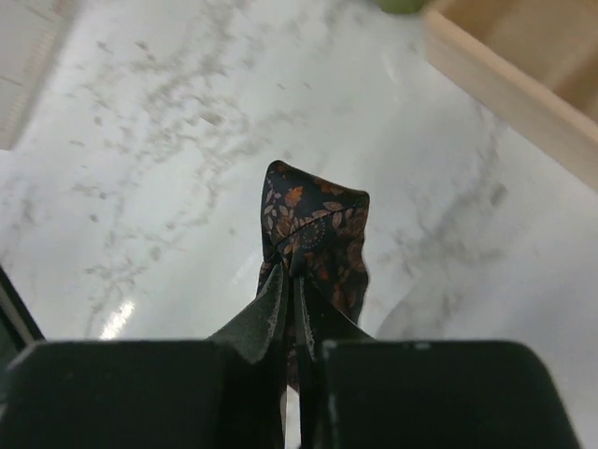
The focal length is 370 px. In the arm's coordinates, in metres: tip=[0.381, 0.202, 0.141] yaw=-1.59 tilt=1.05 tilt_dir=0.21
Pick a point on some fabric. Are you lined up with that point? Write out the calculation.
Fabric: pixel (314, 219)
Going straight down, the gripper lands at: (358, 277)
Error right in the image ≈ 0.016 m, ignoring height (the point only appears left of the landing spot because of the viewpoint)
Error up in the image ≈ 0.020 m
Image right, in the arm's axes = (cos(yaw), sin(yaw)) = (cos(-1.59), sin(-1.59)) = (-0.019, -1.000)
Image up, in the arm's axes = (-sin(yaw), cos(yaw)) = (1.000, -0.019)
Move = error right * image right + error up * image up = 0.016 * (-0.019, -1.000) + 0.020 * (1.000, -0.019) = (0.020, -0.016) m
Target = tip + move = (0.381, 0.202) + (0.020, -0.016) = (0.401, 0.186) m
Distance to move = sqrt(0.020^2 + (-0.016)^2) = 0.026 m
Lined up (within 0.02 m)? 0.026 >= 0.02, so no
